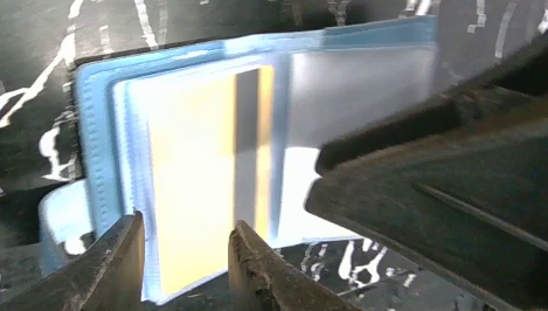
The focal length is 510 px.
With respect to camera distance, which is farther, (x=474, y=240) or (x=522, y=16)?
(x=522, y=16)

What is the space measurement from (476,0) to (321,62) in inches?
4.62

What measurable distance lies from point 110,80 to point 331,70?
9.4 centimetres

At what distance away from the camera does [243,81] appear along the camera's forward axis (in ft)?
0.63

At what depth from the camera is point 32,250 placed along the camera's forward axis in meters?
0.17

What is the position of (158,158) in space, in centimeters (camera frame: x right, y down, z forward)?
(-4.2, 0.1, 18.0)

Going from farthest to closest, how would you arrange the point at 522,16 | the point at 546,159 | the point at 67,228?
the point at 522,16 → the point at 67,228 → the point at 546,159

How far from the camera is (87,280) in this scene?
0.292 feet

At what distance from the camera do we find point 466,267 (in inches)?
6.70

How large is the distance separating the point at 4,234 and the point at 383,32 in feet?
0.56

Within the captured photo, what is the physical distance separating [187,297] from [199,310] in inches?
0.49

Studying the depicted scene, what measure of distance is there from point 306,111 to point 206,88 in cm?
5.2

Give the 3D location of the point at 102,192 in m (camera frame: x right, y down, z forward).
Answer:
(-0.062, 0.013, 0.175)

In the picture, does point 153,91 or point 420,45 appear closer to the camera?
point 153,91

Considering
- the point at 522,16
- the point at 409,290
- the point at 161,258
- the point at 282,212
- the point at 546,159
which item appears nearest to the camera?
the point at 546,159

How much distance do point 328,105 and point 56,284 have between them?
0.16 meters

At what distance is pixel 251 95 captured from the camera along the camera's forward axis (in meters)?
0.20

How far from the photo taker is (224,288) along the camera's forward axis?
0.24 m

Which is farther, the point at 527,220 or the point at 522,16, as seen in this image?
the point at 522,16

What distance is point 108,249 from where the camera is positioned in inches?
4.24

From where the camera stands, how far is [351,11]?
0.23m

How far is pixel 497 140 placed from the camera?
15.3 cm

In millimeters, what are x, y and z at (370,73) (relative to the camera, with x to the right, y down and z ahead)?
(40, -35, 226)
